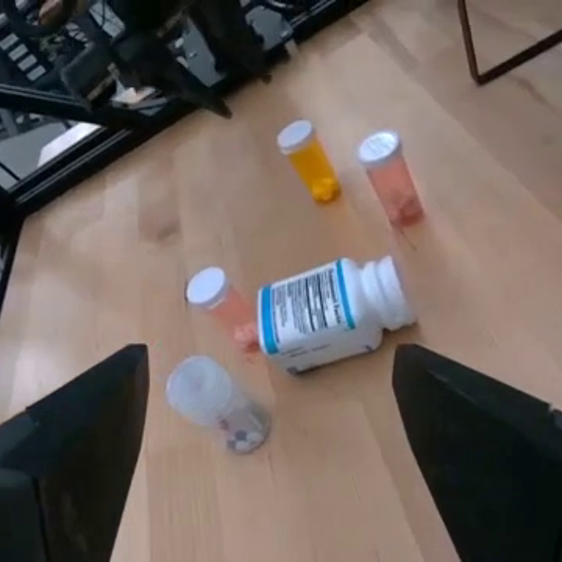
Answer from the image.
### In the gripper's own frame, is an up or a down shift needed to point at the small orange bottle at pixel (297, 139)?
up

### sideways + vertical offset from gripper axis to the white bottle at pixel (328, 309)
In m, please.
0.040 metres to the right, then 0.055 metres down

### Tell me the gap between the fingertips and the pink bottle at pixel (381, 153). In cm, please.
roughly 22.0 centimetres

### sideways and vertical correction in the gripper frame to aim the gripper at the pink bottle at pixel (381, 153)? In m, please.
0.075 metres to the right, then 0.022 metres up

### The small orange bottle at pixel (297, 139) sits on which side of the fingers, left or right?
right

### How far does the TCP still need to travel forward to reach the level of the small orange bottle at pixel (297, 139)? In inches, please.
roughly 10.3 inches

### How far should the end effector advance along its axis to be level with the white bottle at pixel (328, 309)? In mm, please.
roughly 155 millimetres

